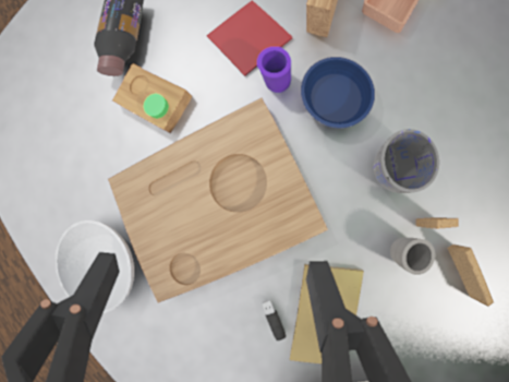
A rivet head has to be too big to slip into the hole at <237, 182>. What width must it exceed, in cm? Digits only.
5.3
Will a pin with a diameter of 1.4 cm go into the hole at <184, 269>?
yes
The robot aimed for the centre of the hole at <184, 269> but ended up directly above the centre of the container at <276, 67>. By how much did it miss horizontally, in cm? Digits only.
20.3
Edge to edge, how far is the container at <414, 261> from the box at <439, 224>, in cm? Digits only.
1.1
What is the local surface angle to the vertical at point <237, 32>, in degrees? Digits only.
90
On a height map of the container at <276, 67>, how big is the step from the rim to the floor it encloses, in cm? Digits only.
3.8
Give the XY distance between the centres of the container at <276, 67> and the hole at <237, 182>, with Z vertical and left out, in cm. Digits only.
11.1
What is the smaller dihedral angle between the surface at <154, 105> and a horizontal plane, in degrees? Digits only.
0
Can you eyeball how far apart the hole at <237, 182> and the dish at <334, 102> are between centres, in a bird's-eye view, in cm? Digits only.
12.5
